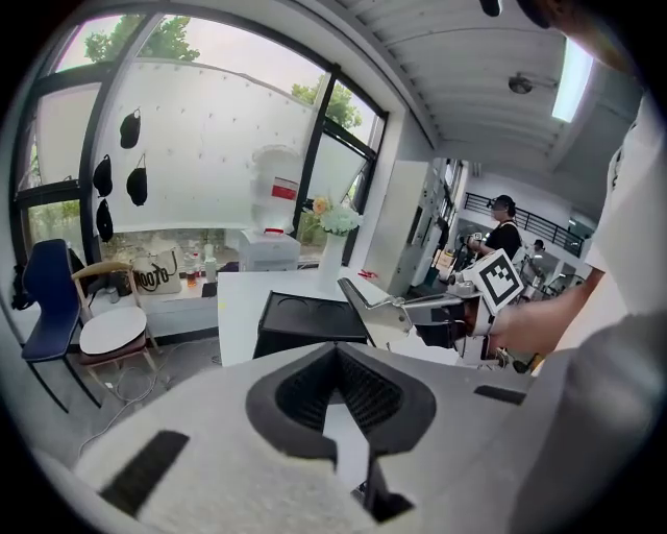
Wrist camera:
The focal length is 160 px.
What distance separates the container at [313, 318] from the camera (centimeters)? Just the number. 36.4
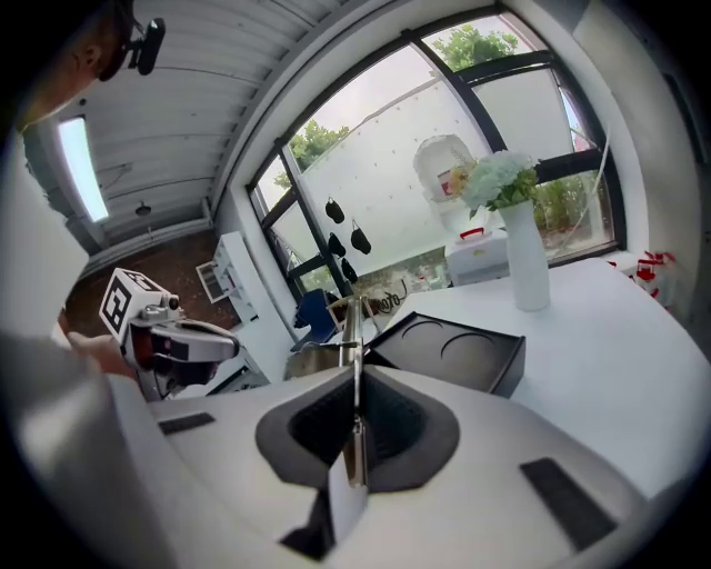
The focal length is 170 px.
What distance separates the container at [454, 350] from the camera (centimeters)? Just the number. 23.0
